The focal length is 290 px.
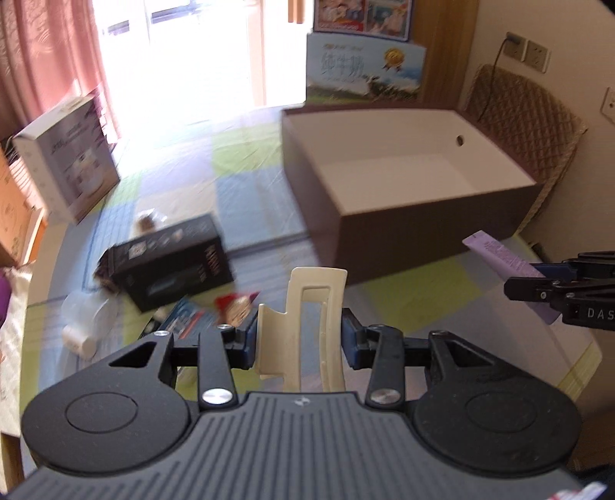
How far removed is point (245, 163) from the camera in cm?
49.3

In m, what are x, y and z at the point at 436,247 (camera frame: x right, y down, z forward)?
(0.163, 0.002, 0.323)

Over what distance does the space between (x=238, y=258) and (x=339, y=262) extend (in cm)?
13.8

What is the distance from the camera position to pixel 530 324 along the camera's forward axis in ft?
0.93

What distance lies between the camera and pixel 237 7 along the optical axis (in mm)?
1126

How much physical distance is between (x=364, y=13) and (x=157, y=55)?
1265 mm

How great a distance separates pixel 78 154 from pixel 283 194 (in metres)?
0.35

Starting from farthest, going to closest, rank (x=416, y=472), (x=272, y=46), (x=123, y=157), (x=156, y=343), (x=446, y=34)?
(x=272, y=46) > (x=446, y=34) > (x=123, y=157) > (x=156, y=343) > (x=416, y=472)

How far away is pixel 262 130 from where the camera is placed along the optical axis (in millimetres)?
577

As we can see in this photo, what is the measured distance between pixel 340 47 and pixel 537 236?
31.59 inches

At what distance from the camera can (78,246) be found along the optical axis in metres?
0.35

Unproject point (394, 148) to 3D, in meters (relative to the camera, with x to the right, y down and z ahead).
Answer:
(0.171, -0.181, 0.493)

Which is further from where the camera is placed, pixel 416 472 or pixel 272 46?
pixel 272 46

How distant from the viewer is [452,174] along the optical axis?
48.7 cm

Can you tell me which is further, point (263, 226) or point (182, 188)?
point (182, 188)

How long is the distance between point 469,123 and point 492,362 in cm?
50.0

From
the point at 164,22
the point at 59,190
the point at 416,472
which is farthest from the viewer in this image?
the point at 164,22

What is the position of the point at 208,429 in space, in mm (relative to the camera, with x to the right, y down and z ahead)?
(-20, 38, 48)

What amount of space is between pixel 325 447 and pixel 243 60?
5.825 feet

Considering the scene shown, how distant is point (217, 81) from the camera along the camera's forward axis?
143.0cm

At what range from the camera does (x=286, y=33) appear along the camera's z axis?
130.3 cm

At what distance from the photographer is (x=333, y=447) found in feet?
0.15

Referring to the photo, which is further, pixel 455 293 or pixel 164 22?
pixel 164 22
